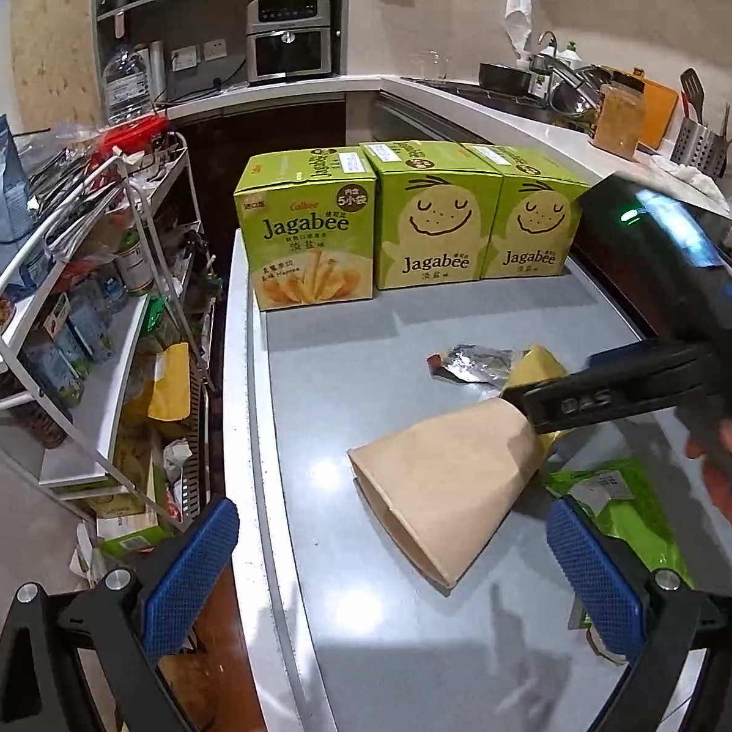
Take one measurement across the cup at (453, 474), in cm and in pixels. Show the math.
Real size ≈ 7.6 cm
Opposite edges: (428, 418), (485, 547)
Size in the image = √((485 − 428)² + (547 − 418)²) = 141 px
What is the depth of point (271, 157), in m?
0.261
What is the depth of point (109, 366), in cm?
54.9
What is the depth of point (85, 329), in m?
0.489
